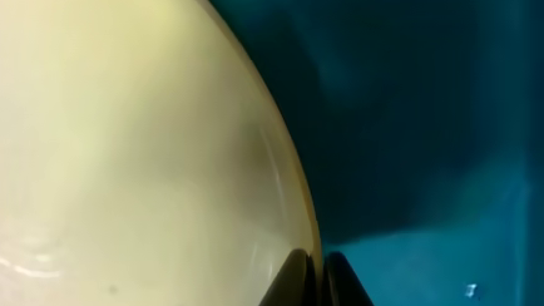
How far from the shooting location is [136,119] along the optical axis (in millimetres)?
108

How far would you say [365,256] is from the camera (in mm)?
106

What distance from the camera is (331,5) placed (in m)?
0.086

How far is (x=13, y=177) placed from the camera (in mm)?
124

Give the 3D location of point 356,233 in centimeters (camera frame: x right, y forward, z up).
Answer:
(2.2, 10.4, -2.1)

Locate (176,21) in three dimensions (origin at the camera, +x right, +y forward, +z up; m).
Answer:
(-0.022, 0.097, 0.031)

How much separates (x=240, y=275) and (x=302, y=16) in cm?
7.1

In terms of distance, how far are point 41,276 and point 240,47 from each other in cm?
9.8

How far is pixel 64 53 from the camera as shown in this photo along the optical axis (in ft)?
0.348

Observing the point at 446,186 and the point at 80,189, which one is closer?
the point at 446,186

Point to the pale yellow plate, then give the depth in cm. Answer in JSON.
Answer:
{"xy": [82, 126], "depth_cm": 11.2}

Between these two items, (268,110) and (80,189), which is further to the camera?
(80,189)

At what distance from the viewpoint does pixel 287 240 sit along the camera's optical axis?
10.9cm

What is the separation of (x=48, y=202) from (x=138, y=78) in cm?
5.0

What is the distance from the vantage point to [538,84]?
7.9 cm

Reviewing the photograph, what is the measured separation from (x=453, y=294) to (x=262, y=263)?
1.99 inches

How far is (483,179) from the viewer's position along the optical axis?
9.0 centimetres
